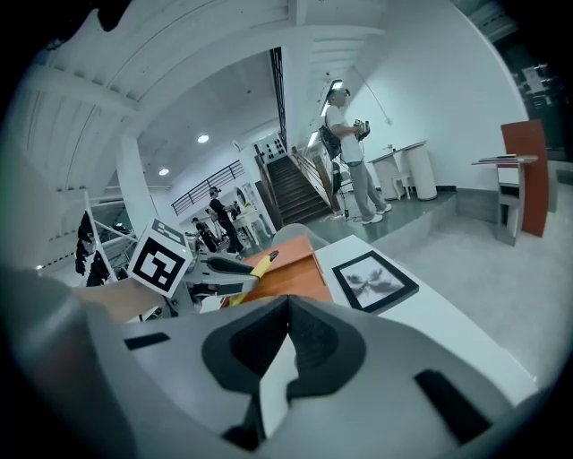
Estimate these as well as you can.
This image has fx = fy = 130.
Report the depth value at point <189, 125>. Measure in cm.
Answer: 438.7 cm
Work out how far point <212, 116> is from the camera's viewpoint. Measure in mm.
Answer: 4605 mm
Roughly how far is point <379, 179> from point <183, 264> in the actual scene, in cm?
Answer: 277.2 cm
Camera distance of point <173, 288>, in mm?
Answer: 126 mm
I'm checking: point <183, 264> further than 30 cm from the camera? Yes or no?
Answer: no
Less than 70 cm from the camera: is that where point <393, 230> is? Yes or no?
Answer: no
